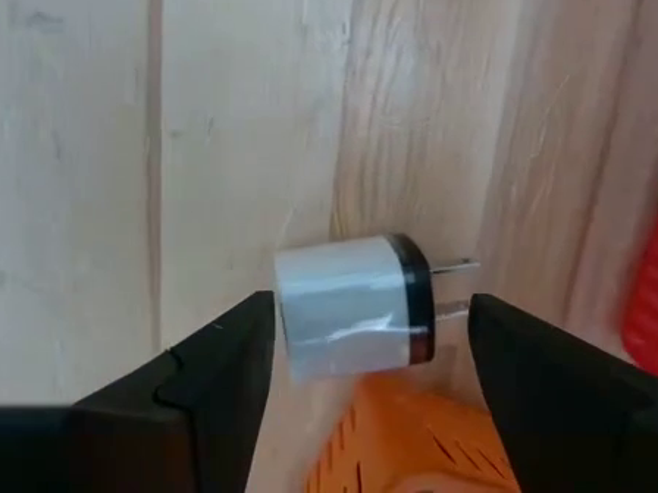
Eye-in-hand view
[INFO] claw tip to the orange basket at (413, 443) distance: 1.3 inches
